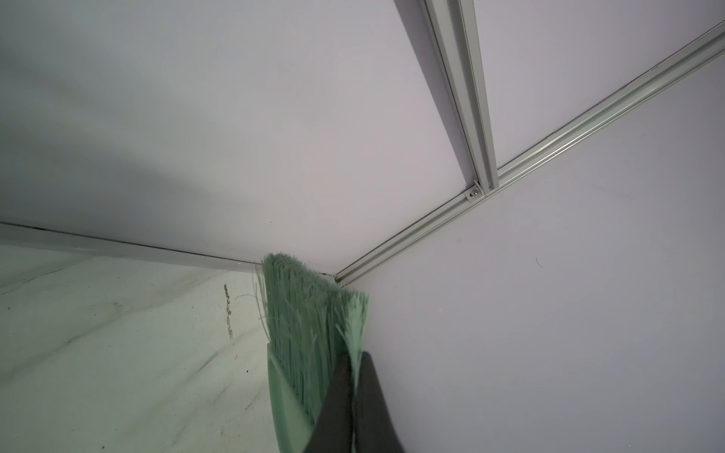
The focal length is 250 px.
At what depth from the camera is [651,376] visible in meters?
0.367

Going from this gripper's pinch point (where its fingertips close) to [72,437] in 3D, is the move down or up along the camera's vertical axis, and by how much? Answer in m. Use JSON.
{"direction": "down", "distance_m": 0.098}

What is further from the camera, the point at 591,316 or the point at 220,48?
the point at 591,316

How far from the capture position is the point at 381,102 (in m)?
0.277

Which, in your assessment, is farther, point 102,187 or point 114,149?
point 102,187

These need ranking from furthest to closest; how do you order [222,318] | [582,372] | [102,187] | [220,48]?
[582,372]
[222,318]
[102,187]
[220,48]

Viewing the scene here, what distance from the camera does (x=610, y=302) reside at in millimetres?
406

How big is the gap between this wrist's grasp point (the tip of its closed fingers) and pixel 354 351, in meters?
0.014

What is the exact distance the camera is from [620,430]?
37.1 centimetres

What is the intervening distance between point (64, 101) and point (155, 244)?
18.2cm

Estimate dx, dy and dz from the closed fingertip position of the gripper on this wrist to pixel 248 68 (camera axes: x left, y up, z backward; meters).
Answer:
(0.085, 0.166, -0.110)

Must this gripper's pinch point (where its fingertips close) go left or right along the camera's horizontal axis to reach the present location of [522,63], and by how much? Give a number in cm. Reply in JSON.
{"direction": "right", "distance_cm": 19.7}

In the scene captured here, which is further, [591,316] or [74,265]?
[591,316]

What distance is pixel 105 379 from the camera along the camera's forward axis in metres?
0.219

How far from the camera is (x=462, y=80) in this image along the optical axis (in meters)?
0.260

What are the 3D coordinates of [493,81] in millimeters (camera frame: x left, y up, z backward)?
(-165, 160, -306)

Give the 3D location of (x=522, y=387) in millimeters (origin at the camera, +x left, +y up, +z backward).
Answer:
(-288, -264, -438)

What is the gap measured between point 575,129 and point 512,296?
30.4 centimetres

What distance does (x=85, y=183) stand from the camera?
0.225 metres

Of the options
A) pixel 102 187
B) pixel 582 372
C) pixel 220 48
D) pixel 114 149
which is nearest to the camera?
pixel 220 48

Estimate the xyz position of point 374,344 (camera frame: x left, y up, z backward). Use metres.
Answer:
(-0.043, -0.262, -0.593)

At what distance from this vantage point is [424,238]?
22.99 inches

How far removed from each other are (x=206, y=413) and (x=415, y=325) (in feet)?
1.334

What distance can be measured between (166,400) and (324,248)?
0.317 metres

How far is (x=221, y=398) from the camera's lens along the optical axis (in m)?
0.284

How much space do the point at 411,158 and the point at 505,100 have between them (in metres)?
0.141

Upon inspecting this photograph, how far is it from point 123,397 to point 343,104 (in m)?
0.321
